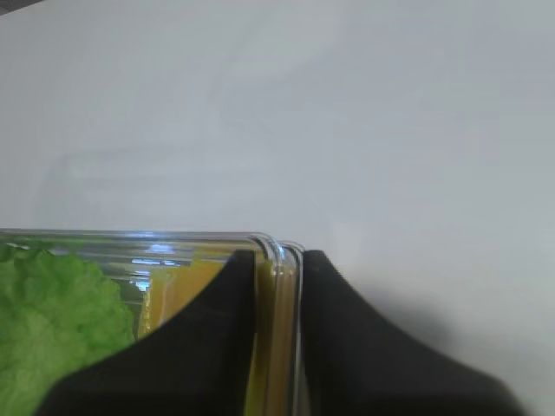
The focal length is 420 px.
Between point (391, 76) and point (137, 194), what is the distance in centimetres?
16.3

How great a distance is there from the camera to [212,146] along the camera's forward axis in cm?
24.4

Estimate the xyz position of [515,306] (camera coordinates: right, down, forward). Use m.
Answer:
(0.087, 0.041, 0.158)

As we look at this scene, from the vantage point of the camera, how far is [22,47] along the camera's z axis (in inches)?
14.52

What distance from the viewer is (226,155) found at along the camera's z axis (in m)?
0.237

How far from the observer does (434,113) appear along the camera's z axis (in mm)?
189

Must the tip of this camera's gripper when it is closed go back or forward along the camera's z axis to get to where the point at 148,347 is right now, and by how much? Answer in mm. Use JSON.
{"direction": "back", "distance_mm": 54}

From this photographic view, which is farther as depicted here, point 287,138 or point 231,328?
point 287,138

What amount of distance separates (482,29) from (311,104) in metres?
0.083

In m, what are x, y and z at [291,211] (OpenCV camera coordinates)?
(0.006, 0.008, 0.210)

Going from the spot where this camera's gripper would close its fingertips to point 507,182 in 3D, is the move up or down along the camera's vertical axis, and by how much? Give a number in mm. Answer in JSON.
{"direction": "up", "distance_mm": 30}

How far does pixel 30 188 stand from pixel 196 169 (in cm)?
15.1

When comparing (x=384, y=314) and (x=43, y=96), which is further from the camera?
(x=43, y=96)

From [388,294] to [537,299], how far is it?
5.4cm

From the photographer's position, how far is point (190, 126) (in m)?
0.255

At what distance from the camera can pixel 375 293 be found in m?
0.182

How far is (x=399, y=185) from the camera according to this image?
189 mm

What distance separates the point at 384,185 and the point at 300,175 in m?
0.043

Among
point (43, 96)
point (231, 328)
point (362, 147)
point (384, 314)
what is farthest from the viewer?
point (43, 96)

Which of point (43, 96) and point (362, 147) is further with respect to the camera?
point (43, 96)

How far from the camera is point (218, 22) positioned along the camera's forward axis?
0.869ft

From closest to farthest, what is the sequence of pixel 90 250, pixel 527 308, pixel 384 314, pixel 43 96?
1. pixel 527 308
2. pixel 384 314
3. pixel 90 250
4. pixel 43 96

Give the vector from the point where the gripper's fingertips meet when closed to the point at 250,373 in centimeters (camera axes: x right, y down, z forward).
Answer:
(-0.8, 2.7, 0.1)

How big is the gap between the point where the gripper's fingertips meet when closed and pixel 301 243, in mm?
82

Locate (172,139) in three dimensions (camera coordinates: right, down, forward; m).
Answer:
(-0.066, -0.034, 0.259)

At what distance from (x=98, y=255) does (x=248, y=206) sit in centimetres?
8.1

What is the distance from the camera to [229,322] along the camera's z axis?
0.078 m
